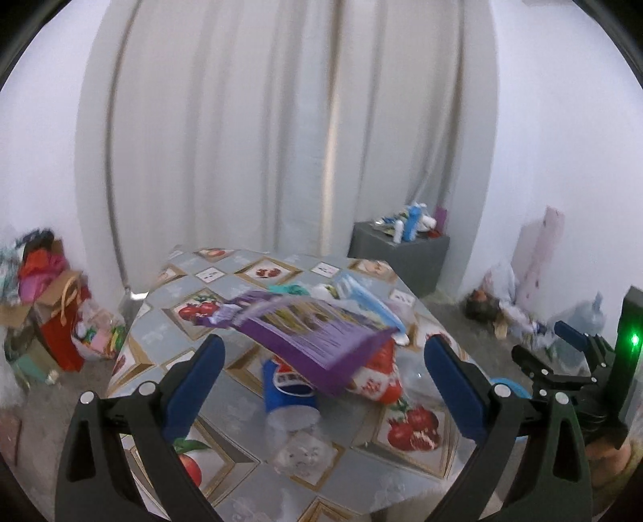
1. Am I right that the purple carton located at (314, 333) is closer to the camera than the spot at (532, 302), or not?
yes
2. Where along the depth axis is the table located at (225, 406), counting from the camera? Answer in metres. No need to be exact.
0.27 m
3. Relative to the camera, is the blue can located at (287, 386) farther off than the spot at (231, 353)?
no
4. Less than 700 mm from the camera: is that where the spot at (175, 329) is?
yes
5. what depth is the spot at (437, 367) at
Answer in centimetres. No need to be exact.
9 cm
